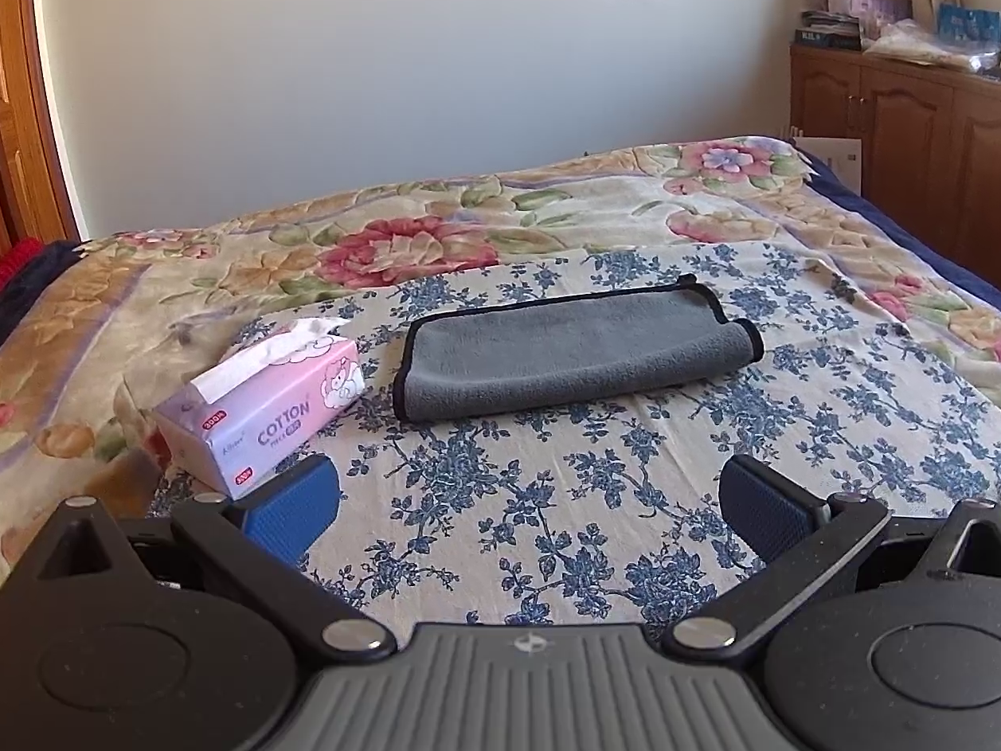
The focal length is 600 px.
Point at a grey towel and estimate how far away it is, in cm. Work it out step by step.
Pixel: (576, 353)
Edges: (395, 375), (751, 321)
Span in pixels = sqrt((751 - 395)**2 + (375 - 321)**2) = 360 px
Actual span ~ 29.7 cm
Distance = focal length * actual span / span in pixels = 600 * 29.7 / 360 = 49.5 cm
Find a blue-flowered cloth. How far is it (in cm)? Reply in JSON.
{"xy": [576, 489], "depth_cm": 37.9}
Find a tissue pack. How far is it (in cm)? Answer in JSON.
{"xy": [265, 409], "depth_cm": 39.2}
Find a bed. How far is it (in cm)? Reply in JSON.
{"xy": [90, 314], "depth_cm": 66.1}
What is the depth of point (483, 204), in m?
1.00
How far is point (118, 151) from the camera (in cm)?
156.6
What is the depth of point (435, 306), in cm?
64.8
